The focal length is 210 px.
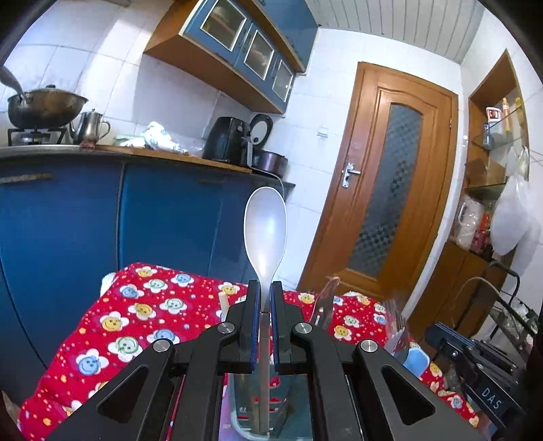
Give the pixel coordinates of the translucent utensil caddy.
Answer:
[237, 407]

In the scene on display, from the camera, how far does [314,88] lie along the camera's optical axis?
133.9cm

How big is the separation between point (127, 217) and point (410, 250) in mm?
1591

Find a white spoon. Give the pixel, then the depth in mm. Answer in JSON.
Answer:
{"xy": [265, 234], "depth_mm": 133}

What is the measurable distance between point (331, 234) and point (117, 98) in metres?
1.544

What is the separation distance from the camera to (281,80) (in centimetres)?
122.9

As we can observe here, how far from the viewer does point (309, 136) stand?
1428 millimetres

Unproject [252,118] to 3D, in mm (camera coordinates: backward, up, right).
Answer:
(-1574, 960, -122)

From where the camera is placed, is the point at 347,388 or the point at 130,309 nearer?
the point at 347,388

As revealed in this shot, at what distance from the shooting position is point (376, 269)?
1.356 metres

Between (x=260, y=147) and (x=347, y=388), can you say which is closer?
(x=347, y=388)

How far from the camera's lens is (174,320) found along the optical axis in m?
0.255

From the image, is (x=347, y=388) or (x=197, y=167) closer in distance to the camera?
(x=347, y=388)

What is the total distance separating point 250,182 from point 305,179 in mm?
603

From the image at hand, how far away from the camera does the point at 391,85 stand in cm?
107.0

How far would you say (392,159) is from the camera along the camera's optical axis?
1.195 meters

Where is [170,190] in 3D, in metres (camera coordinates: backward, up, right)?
(-0.610, 0.134, -0.305)

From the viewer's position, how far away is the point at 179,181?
24.67 inches

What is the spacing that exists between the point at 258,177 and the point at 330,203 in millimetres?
606
